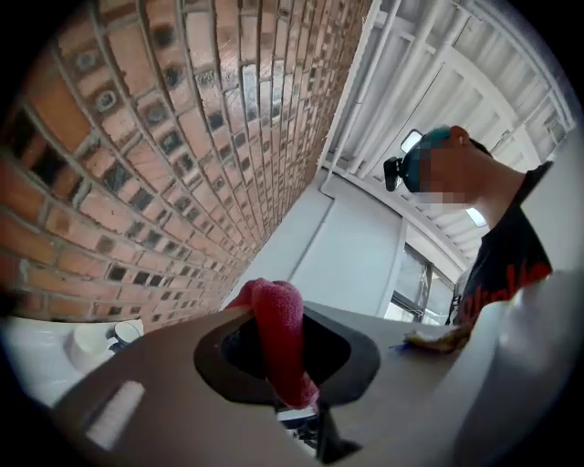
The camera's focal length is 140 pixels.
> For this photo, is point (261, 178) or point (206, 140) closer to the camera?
point (206, 140)
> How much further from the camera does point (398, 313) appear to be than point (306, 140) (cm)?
67.4 cm
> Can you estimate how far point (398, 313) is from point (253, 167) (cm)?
226.8 cm
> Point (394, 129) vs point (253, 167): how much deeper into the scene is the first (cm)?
36.6 cm
